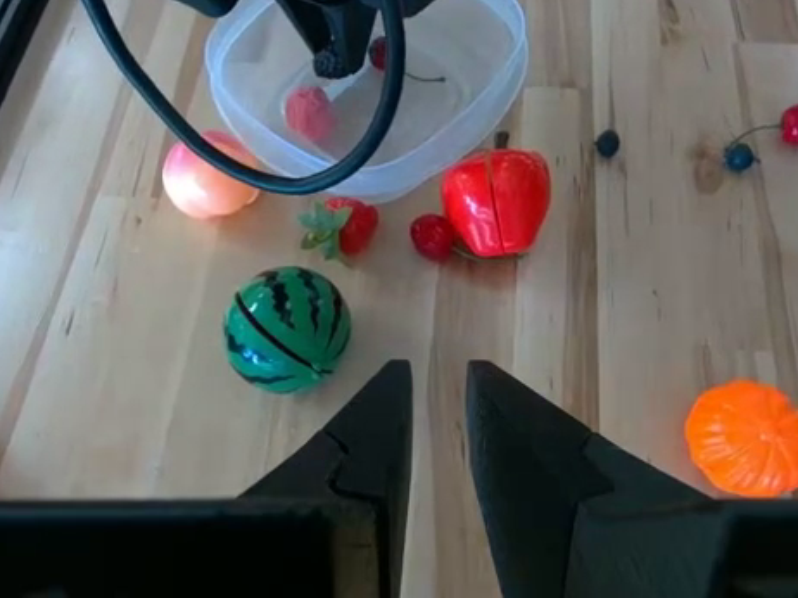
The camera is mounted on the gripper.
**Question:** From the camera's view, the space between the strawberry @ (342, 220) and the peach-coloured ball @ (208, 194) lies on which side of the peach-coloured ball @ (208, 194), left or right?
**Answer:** right

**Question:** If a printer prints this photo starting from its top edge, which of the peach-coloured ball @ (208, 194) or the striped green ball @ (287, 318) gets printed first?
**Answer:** the peach-coloured ball

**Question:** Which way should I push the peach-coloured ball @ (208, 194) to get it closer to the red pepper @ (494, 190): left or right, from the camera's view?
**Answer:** right

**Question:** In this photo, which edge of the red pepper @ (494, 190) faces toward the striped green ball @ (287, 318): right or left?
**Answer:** left

